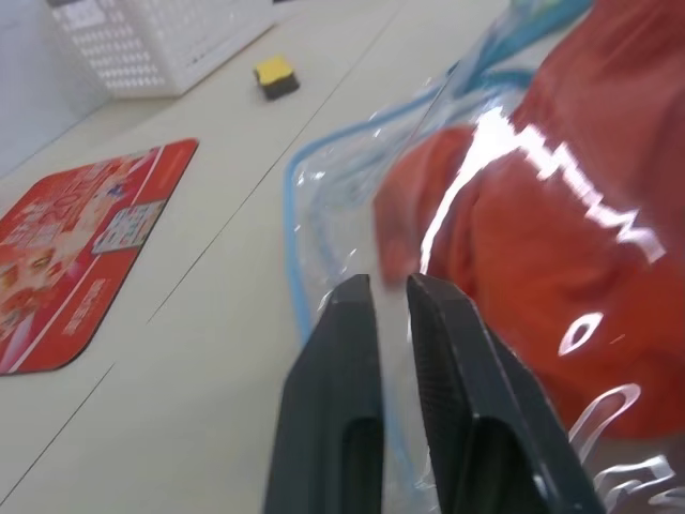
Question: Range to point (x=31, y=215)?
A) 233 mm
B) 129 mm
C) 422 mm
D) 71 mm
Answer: C

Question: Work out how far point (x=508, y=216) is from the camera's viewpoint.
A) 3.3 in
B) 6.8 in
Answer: B

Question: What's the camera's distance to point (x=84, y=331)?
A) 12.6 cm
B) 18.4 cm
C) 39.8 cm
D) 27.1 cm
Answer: D

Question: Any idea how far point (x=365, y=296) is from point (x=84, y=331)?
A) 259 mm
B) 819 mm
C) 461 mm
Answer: A

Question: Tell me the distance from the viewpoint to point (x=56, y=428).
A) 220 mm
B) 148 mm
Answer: A

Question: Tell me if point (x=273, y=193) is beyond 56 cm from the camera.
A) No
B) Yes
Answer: A

